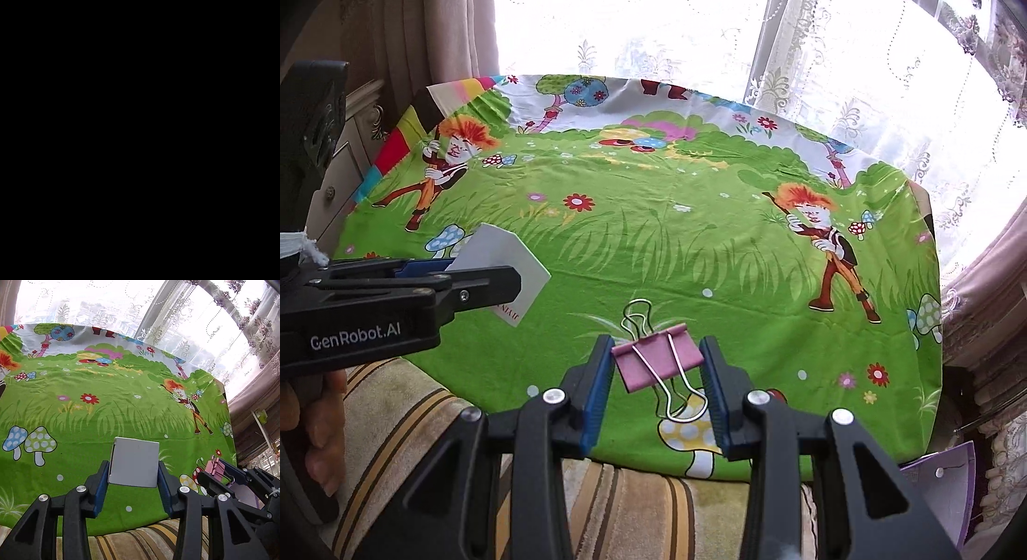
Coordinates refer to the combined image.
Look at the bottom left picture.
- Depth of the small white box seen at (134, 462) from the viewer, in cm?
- About 10.4 centimetres from the camera.
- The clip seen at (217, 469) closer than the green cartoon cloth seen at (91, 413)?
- Yes.
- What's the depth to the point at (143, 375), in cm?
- About 43.6 centimetres.
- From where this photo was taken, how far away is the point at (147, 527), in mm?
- 149 millimetres from the camera.
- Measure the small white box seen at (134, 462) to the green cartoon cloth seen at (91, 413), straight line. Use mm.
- They're about 175 millimetres apart.
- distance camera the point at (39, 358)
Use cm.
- Roughly 28.4 centimetres.
